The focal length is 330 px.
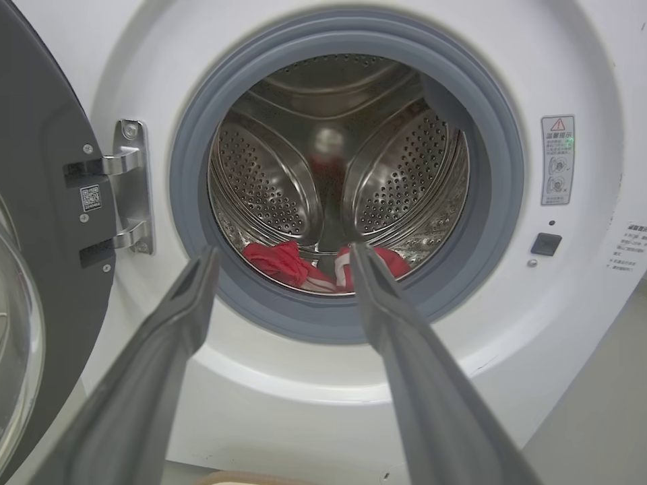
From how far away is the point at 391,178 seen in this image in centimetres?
72.8

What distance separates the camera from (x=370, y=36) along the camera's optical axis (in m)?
0.264

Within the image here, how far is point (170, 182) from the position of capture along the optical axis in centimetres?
32.3

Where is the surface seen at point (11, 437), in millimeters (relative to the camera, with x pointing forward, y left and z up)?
(178, 186, -118)

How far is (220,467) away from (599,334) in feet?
1.790

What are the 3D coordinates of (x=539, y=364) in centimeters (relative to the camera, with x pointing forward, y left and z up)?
(39.8, -24.3, -13.8)

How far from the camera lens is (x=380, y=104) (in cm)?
65.2

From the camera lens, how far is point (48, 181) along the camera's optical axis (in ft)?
0.743

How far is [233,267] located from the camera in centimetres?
41.1

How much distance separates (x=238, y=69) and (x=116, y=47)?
102 mm

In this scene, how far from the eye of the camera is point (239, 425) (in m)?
0.466

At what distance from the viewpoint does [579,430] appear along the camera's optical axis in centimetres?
73.7

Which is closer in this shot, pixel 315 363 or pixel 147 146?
pixel 147 146

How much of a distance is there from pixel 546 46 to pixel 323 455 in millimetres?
547

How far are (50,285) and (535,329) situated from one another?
0.472 metres

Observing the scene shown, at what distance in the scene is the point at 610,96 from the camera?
274mm

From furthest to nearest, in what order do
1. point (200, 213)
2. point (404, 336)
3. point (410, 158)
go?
point (410, 158) → point (200, 213) → point (404, 336)

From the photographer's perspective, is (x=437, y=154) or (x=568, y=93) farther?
(x=437, y=154)

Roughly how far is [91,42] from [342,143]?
0.493m

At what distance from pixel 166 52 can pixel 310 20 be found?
127 millimetres

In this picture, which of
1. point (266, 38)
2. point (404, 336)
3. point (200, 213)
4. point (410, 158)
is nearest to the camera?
point (404, 336)

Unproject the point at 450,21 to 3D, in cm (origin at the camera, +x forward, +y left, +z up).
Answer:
(26.1, -9.9, 17.2)

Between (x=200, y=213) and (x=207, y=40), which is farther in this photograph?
(x=200, y=213)
